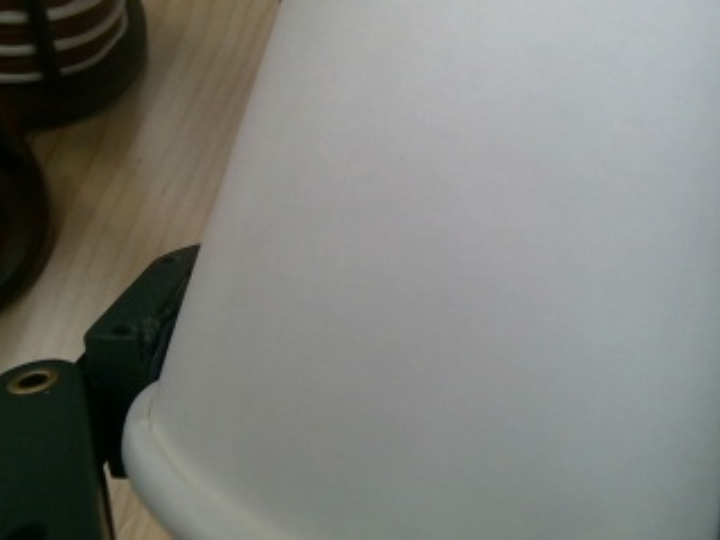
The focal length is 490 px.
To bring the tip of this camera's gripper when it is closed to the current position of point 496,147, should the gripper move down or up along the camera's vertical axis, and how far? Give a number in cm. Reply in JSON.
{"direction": "up", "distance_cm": 2.2}

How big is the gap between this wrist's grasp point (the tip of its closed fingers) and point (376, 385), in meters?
0.054

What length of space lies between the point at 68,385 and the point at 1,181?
14.1 cm

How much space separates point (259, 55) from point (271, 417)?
23.1cm

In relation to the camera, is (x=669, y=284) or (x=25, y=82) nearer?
(x=669, y=284)

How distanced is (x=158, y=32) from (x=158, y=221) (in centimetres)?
10.7

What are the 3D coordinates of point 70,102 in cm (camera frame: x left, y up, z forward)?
(11.8, 6.9, 19.1)

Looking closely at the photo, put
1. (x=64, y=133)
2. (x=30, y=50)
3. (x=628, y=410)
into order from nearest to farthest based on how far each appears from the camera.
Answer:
(x=628, y=410), (x=30, y=50), (x=64, y=133)

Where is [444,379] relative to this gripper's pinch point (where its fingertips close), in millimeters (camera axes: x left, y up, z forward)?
(-8, -6, -55)

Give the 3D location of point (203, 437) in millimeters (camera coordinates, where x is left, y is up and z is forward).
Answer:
(22, -23, 66)

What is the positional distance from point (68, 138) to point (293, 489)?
0.634 ft

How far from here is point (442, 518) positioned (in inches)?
2.32

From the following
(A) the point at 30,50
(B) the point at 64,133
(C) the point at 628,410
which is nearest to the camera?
(C) the point at 628,410

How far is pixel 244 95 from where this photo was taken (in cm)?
23.6

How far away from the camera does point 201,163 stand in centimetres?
21.2

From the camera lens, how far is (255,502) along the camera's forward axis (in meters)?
0.063

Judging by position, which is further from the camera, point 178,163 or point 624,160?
point 178,163

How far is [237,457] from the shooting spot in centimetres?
6.4

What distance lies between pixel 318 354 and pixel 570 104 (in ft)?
0.144

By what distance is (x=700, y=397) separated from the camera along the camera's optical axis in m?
0.063

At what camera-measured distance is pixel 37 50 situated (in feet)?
0.554

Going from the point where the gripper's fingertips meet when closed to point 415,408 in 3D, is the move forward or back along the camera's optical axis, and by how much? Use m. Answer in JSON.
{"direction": "back", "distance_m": 0.054}

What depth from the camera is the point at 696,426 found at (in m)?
0.063

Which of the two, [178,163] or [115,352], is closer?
[115,352]

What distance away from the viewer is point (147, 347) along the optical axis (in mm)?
79

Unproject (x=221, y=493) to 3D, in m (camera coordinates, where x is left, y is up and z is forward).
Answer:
(0.019, -0.030, 0.065)

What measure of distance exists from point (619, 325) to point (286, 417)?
0.137ft
